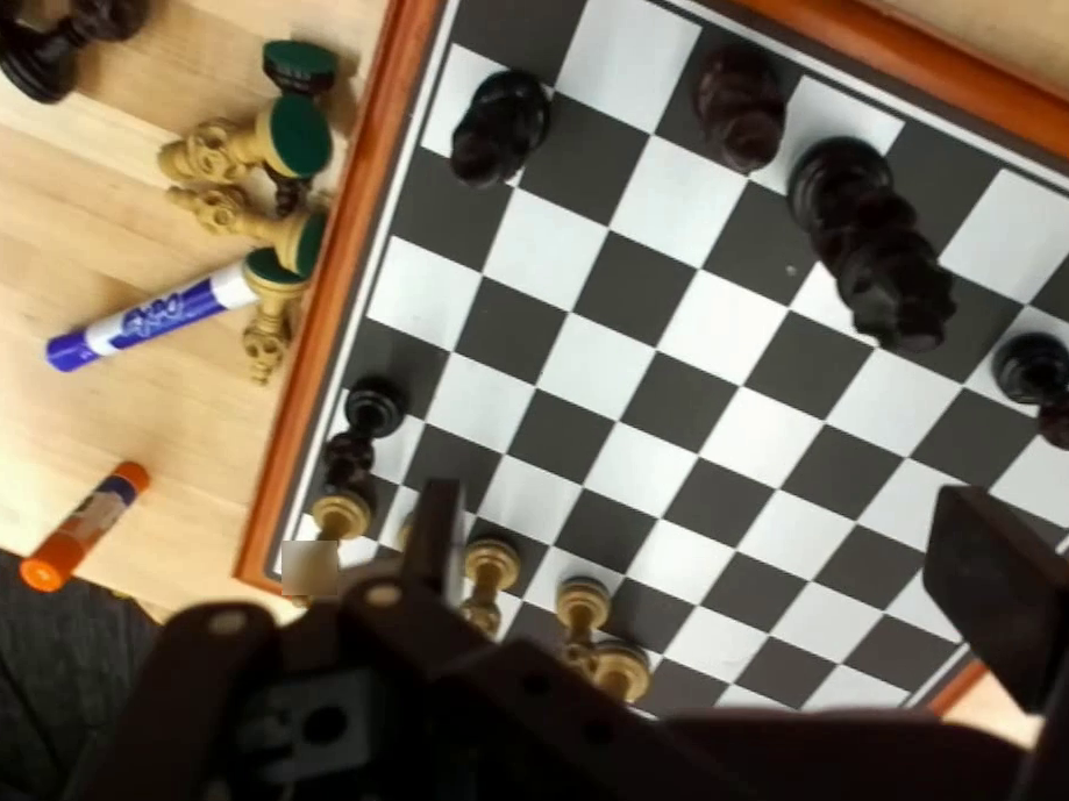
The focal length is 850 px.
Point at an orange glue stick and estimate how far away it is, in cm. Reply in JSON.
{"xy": [84, 526], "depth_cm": 40.9}
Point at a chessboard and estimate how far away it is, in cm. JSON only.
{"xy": [718, 320], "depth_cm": 34.9}
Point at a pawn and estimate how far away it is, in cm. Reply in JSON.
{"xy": [582, 606], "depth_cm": 41.9}
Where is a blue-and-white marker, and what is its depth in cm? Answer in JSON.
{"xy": [154, 320], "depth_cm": 38.6}
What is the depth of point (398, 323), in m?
0.369
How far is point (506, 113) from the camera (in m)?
0.271
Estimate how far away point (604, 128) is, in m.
0.316
